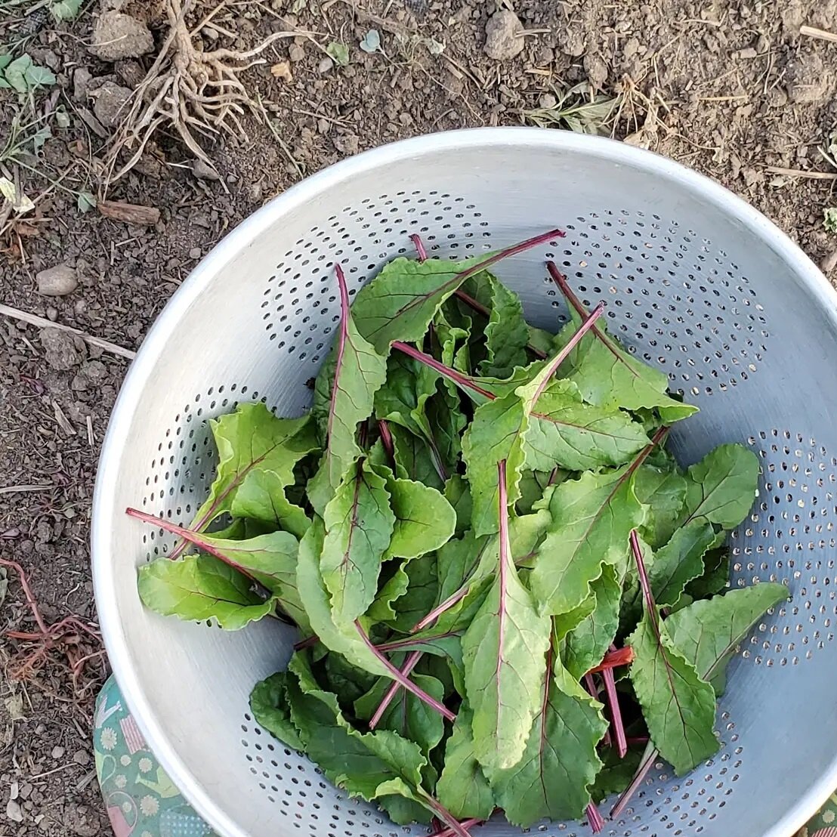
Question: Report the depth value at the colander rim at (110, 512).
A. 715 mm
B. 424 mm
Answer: A

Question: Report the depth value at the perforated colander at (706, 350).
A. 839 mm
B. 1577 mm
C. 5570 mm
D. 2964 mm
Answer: A

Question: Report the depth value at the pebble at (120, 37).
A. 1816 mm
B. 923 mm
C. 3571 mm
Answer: B

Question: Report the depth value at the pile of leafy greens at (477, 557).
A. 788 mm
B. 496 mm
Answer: A

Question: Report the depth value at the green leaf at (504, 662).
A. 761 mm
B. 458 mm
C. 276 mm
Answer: A

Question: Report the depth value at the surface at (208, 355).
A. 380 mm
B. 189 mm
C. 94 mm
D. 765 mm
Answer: D

